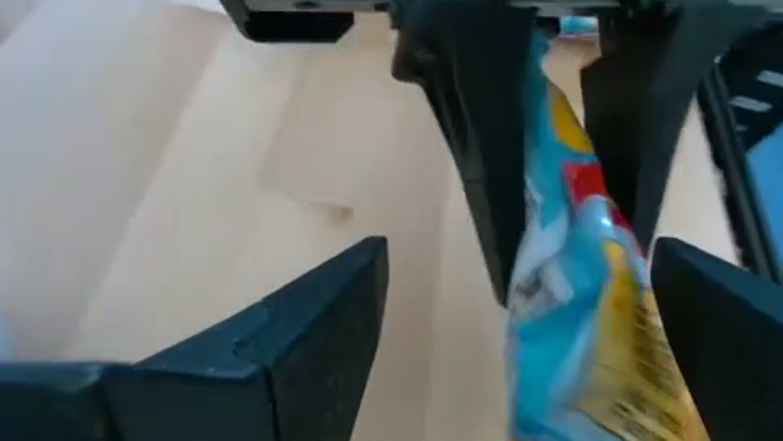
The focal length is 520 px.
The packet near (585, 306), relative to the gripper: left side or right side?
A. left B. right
B
